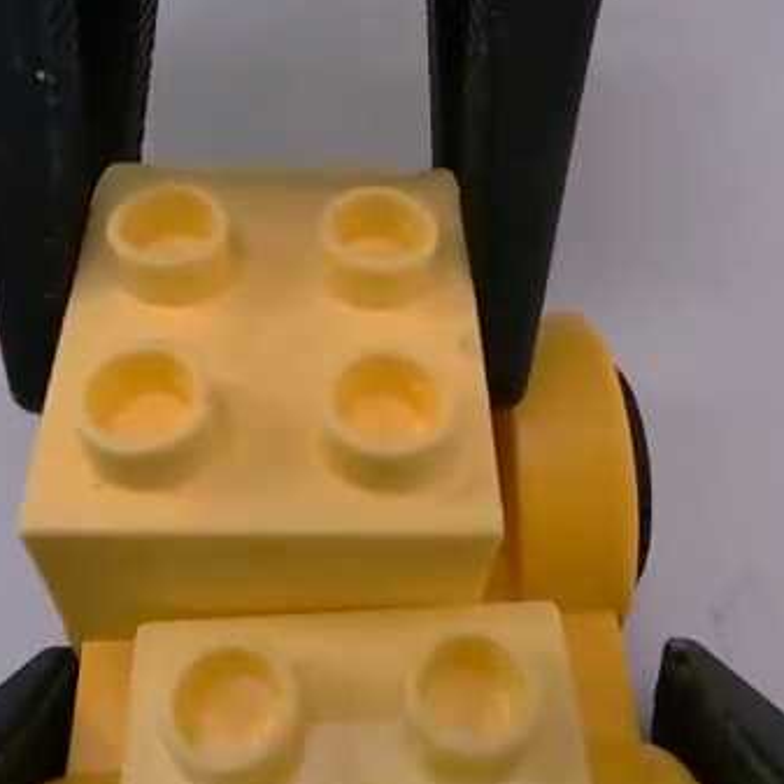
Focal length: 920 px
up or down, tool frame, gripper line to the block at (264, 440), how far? Up 39mm.
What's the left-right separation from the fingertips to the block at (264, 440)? Left 8mm.
